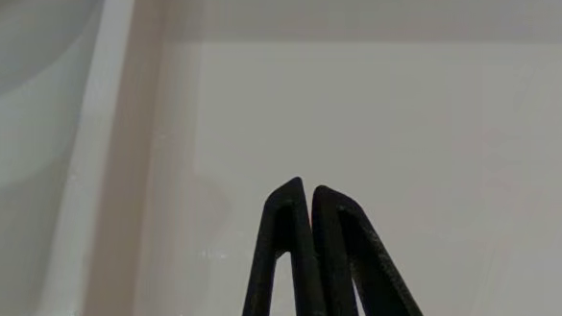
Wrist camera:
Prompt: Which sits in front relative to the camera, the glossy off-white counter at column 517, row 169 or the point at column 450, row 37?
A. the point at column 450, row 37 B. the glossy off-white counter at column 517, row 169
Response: B

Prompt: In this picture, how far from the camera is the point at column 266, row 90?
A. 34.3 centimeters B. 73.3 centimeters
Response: A

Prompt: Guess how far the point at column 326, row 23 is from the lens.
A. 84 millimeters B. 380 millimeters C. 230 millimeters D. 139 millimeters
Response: B

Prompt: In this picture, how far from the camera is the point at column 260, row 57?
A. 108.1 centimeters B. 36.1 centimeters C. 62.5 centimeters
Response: B

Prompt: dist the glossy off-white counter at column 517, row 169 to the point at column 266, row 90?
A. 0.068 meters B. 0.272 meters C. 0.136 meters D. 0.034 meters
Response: C

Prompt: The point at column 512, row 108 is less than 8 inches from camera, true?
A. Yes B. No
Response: B

